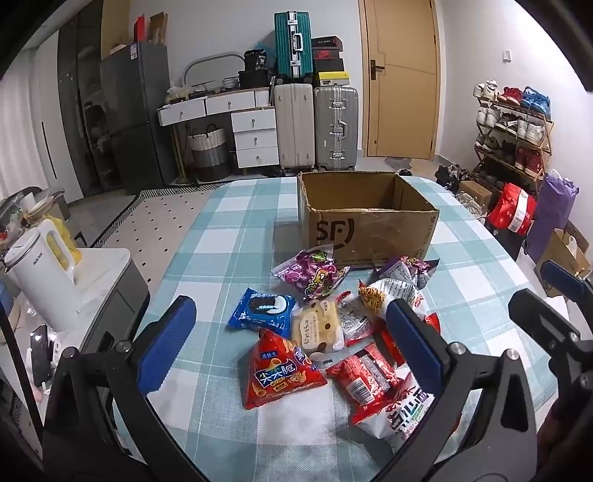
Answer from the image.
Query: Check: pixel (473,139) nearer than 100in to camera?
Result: Yes.
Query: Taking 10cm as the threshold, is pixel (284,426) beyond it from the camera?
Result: Yes.
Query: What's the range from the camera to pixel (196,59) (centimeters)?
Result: 157.0cm.
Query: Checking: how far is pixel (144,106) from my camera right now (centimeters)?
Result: 140.0cm.
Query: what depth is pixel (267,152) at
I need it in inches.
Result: 70.0in.
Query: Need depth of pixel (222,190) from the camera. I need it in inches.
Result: 24.7in.
